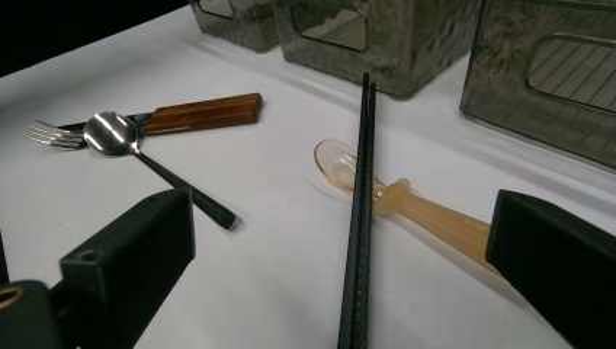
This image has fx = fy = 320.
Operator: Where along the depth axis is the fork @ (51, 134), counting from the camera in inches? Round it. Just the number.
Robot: 11
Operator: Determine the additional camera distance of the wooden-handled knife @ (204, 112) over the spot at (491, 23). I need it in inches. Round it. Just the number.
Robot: 4
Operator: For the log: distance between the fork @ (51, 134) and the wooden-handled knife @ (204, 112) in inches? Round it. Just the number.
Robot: 6
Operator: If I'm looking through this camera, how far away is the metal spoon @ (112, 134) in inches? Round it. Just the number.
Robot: 10
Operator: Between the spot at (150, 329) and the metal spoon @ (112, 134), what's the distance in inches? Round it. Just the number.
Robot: 7
